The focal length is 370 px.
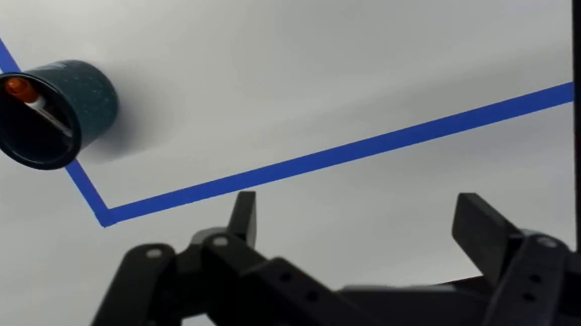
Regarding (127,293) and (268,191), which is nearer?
(127,293)

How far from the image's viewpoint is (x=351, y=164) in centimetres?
47.6

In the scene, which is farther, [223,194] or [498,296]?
[223,194]

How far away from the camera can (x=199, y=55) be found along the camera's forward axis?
425 millimetres

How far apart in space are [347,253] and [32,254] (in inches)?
19.27

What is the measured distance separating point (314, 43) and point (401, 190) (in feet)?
0.727

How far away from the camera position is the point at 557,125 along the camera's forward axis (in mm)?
439

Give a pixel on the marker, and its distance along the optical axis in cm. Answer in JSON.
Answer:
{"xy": [21, 89], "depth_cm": 34.1}

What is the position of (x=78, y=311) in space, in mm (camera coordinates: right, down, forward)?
(-362, 254, 625)

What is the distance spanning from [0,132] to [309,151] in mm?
339

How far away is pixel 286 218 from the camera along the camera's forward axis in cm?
51.7

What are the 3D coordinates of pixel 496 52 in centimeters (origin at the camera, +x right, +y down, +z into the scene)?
(22.4, -12.1, 40.6)

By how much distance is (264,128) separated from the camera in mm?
460

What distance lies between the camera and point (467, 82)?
422 mm

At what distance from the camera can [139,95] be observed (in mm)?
450

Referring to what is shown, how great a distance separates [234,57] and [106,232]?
1.089 feet

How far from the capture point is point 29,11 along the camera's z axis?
0.413 metres

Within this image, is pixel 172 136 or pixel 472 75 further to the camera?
pixel 172 136
